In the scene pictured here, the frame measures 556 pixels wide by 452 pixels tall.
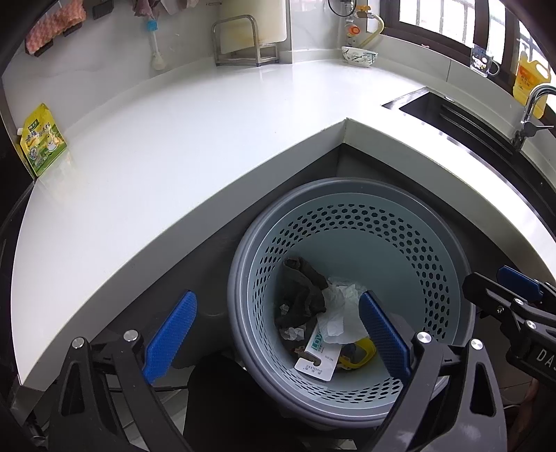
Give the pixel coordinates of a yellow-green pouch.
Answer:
(42,139)

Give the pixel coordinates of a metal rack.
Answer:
(240, 42)

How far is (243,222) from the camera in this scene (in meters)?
0.21

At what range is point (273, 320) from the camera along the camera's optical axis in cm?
30.8

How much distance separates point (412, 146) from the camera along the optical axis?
182 millimetres

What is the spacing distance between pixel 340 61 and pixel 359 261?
638 mm

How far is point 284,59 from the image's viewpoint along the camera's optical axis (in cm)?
45.5

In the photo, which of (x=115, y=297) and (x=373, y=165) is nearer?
(x=115, y=297)

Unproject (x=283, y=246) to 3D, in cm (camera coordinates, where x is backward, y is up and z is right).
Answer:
(-27.0, -1.7, 0.6)

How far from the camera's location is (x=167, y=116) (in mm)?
257

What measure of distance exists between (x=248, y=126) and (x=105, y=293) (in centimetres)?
20.5

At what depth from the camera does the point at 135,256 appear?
118mm

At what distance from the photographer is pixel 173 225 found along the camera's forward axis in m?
0.13

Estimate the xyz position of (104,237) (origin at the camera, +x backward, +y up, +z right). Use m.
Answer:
(-0.126, -0.004, -0.137)

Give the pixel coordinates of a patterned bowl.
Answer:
[360,56]

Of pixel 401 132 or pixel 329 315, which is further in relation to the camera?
pixel 329 315

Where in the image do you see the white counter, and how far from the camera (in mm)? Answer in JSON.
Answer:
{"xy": [174, 139], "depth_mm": 203}

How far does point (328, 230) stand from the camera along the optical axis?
301mm

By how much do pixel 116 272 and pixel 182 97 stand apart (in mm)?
357

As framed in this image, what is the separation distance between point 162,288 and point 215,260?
60mm

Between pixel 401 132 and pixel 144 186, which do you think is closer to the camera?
pixel 144 186
